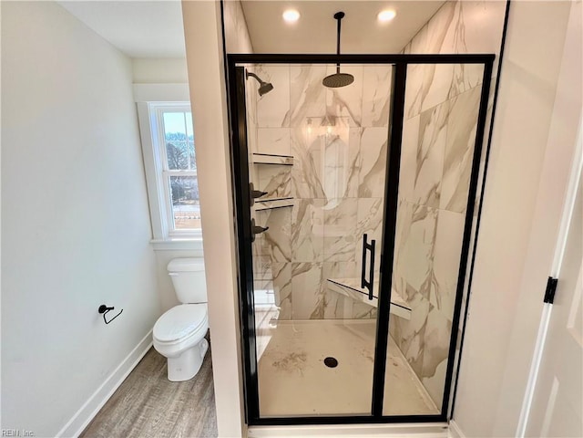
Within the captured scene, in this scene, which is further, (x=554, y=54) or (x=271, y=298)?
(x=271, y=298)

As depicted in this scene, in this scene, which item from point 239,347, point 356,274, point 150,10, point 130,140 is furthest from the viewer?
point 356,274

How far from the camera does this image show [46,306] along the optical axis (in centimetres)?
127

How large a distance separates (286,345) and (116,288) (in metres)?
1.45

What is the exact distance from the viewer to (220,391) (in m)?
1.18

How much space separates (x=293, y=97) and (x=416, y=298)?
76.8 inches

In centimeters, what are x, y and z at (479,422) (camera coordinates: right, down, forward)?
(94, 102, 118)

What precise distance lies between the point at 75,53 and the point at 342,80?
5.91 feet

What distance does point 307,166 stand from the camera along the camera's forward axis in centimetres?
222

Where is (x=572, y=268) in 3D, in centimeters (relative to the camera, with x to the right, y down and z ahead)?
(93, 16, 78)

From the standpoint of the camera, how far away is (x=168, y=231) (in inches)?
90.1

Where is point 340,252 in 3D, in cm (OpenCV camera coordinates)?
(49, 34, 236)

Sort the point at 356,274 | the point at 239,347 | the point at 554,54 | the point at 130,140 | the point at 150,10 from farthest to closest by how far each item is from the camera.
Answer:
the point at 356,274 > the point at 130,140 > the point at 150,10 > the point at 239,347 > the point at 554,54

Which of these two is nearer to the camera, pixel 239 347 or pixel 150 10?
pixel 239 347

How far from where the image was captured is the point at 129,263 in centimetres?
194

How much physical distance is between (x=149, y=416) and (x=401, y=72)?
246 centimetres

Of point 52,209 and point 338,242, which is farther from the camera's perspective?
point 338,242

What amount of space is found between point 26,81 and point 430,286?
256 cm

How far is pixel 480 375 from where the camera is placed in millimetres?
1175

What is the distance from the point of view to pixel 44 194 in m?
1.26

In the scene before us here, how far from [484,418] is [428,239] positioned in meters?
0.96

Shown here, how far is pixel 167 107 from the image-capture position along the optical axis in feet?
6.99

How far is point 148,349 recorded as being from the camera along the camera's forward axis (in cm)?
212
